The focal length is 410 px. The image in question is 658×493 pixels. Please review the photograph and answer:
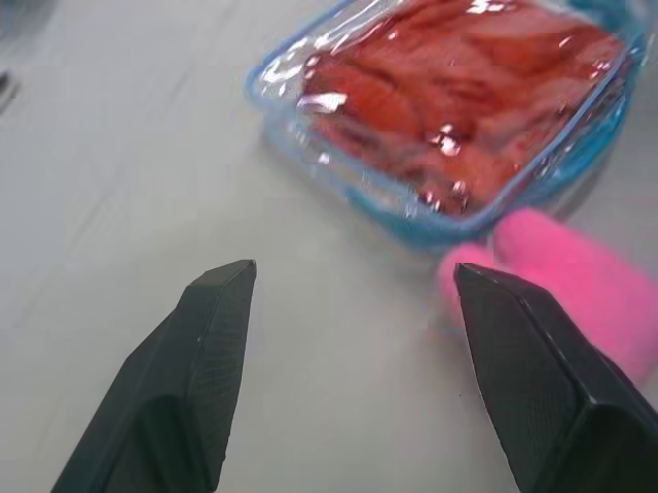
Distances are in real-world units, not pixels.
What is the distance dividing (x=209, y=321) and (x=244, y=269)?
0.083 feet

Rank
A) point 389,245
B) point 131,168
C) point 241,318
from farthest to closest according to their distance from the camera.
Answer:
point 131,168, point 389,245, point 241,318

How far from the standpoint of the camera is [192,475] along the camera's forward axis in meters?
0.06

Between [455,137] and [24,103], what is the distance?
1.289 ft

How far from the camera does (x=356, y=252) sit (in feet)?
0.75

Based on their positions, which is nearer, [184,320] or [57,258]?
[184,320]

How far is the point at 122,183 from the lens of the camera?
309 mm

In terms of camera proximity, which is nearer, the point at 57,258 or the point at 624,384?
the point at 624,384

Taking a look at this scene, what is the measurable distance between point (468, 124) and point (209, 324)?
0.627 feet

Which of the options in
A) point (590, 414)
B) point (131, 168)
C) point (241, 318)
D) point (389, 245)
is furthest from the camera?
point (131, 168)

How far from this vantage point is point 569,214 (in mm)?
195

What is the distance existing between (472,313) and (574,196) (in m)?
0.15

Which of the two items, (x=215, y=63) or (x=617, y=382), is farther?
(x=215, y=63)

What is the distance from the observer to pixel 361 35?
0.28 meters

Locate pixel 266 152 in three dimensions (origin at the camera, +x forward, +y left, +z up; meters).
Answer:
(0.280, 0.043, 0.066)

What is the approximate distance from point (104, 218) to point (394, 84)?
0.22 m

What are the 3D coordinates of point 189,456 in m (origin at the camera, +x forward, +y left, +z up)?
(0.062, 0.022, -0.032)

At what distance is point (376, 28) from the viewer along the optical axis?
0.901ft

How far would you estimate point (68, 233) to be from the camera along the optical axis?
29.6 centimetres

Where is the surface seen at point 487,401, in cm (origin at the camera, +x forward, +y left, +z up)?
(8.1, -3.2, -3.1)

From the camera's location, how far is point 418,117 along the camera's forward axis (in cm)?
22.6

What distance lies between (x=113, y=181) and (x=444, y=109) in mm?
249

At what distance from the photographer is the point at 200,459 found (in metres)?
0.06
